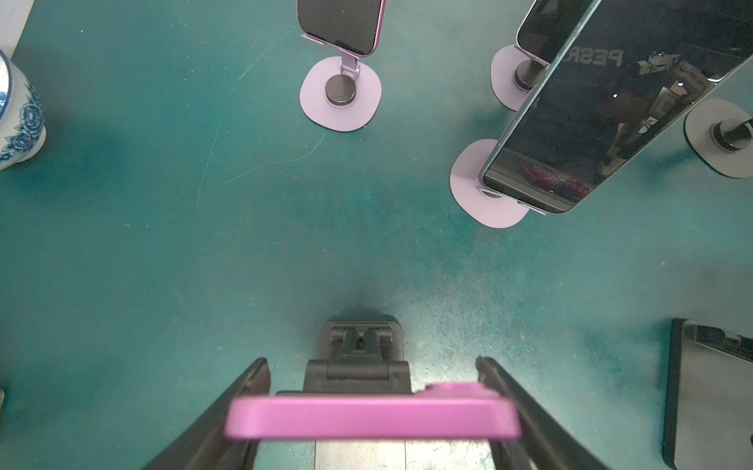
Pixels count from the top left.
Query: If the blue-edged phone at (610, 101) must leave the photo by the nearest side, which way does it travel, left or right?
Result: right
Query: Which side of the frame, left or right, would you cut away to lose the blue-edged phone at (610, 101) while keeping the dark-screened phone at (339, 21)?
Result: right
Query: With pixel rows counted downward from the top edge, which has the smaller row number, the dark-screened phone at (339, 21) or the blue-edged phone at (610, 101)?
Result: the dark-screened phone
